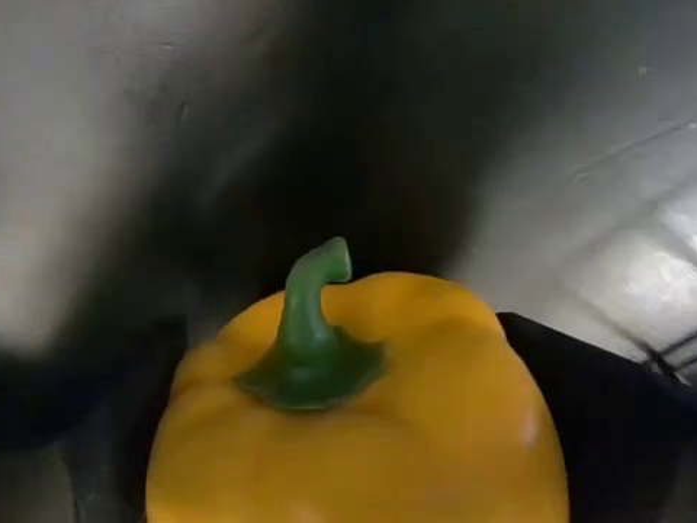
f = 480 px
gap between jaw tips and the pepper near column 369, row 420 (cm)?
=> 4.0 cm
